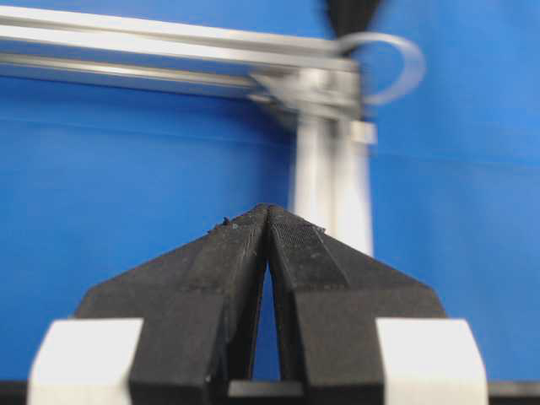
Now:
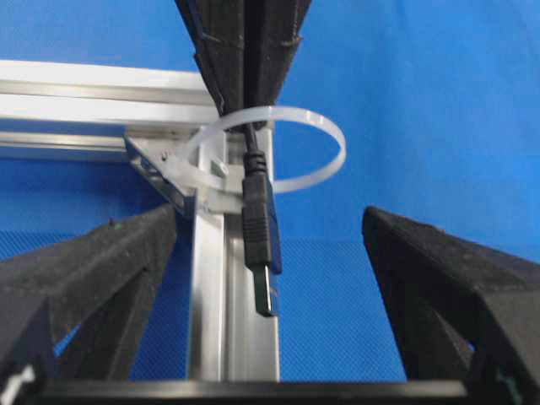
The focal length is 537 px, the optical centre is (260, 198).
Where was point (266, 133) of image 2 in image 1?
[347, 75]
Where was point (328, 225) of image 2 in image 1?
[389, 147]
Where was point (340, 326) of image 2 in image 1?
[400, 209]
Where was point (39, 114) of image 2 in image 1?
[191, 54]
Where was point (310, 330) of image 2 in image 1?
[379, 209]
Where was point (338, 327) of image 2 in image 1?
[399, 209]
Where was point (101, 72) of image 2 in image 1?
[230, 33]
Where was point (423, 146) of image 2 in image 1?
[459, 103]
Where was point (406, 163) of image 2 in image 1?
[446, 113]
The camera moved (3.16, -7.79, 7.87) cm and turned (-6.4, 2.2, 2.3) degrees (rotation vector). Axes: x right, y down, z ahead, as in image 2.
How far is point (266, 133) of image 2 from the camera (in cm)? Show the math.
Same point in image 1: (347, 75)
Lens distortion: small
With the camera's turn undone = (347, 75) rotated by (6.4, -2.2, -2.3) degrees = (322, 8)
Shift in y = 8 - 133 = -125 px
Pixels from centre = 8 - 198 = -190 px
Depth = (focal length × move down - pixels from centre × move ahead) / shift = (537 × (-7.79) - (-190) × 7.87) / (-125) = (-4183.23 - (-1495.3)) / (-125) = -2687.93 / (-125) = 21.5 cm
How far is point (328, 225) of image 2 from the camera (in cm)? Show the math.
Same point in image 1: (389, 147)
Lens distortion: small
With the camera's turn undone = (389, 147) rotated by (6.4, -2.2, -2.3) degrees = (366, 81)
Shift in y = 81 - 225 = -144 px
Pixels from centre = 81 - 198 = -117 px
Depth = (focal length × move down - pixels from centre × move ahead) / shift = (537 × (-7.79) - (-117) × 7.87) / (-144) = (-4183.23 - (-920.79)) / (-144) = -3262.44 / (-144) = 22.7 cm
